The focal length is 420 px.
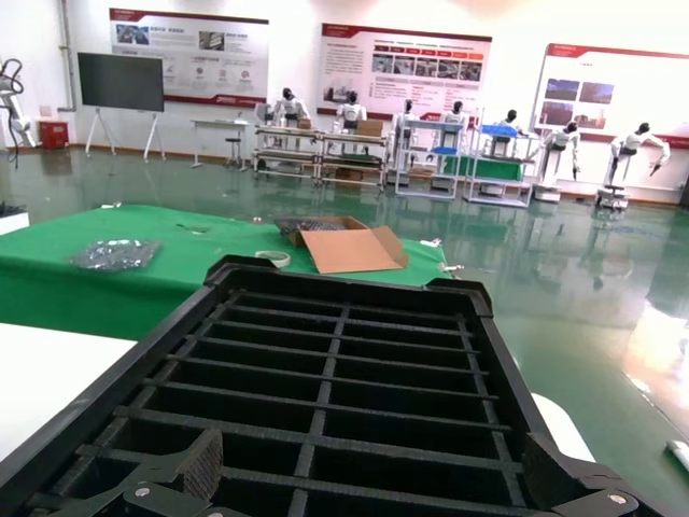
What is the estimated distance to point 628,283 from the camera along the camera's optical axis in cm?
349.4

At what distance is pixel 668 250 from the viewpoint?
4457 millimetres

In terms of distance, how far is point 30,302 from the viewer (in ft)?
2.767

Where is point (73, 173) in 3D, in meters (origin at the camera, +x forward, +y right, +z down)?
(5.202, -3.400, -1.088)

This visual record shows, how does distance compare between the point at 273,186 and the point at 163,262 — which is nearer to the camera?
the point at 163,262

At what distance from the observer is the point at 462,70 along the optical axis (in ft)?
19.506

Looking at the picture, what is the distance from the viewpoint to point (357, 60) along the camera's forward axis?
6059mm

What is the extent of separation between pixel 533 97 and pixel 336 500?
6762mm

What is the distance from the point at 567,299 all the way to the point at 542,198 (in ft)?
11.515

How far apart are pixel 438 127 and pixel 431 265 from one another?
516.8 centimetres

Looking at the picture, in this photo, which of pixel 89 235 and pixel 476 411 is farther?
pixel 89 235

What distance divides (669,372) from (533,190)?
4195mm

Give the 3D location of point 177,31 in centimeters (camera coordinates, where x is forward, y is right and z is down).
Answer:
(605.1, -245.7, -332.5)

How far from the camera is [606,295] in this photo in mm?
3214

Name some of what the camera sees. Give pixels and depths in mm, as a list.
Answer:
- open cardboard box (345, 246): 1012 mm

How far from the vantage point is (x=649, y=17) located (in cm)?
547.4

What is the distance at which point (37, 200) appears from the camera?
4026 mm
